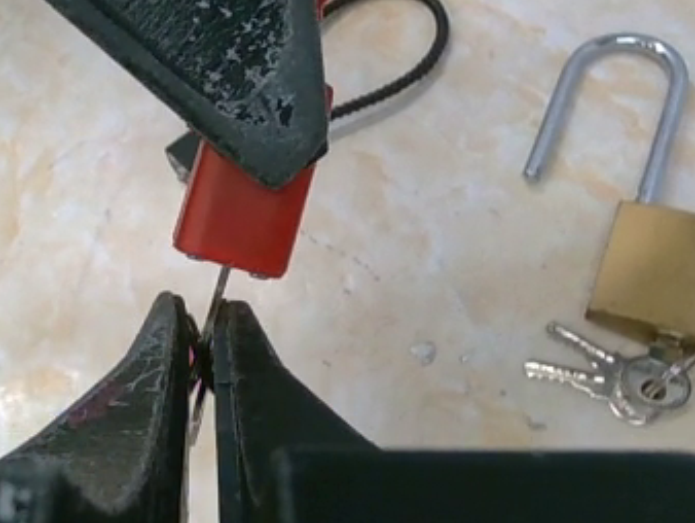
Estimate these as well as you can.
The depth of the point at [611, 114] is 327 mm.
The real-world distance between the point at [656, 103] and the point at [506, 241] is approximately 84 mm.
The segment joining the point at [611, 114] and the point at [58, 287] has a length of 230 mm.
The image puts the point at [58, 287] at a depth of 318 mm.
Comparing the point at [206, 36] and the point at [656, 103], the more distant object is the point at [656, 103].
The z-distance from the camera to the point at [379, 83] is 346 mm.
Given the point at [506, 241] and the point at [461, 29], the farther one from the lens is the point at [461, 29].
